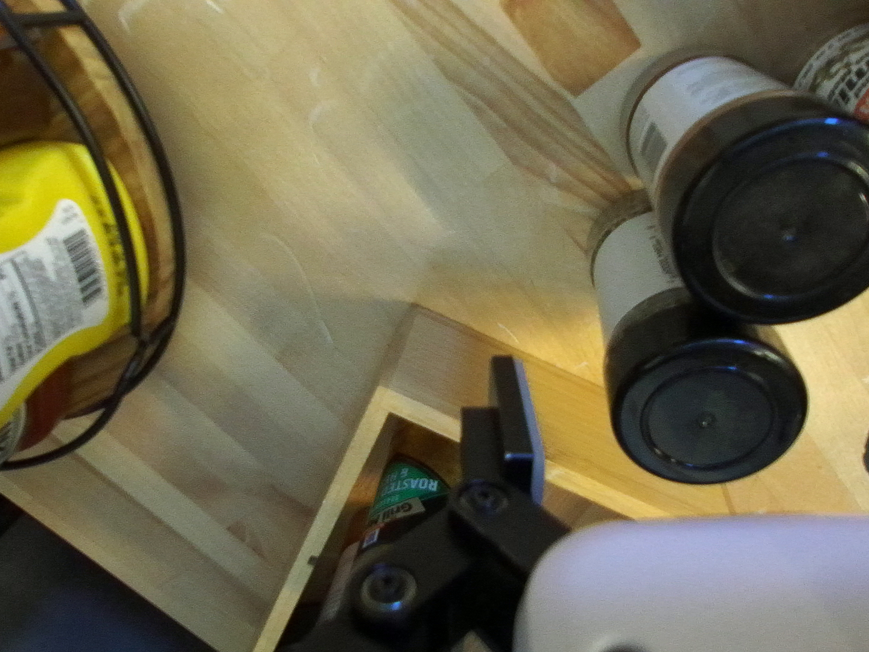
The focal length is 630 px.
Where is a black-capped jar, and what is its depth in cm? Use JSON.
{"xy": [775, 180], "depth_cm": 12.1}
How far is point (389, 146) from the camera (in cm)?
23.7
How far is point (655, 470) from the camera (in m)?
0.160
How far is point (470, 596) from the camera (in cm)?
10.1
